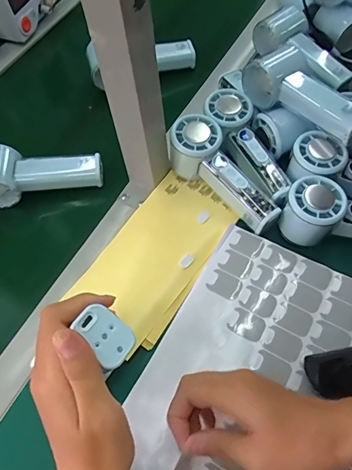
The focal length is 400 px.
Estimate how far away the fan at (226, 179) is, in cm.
45.6
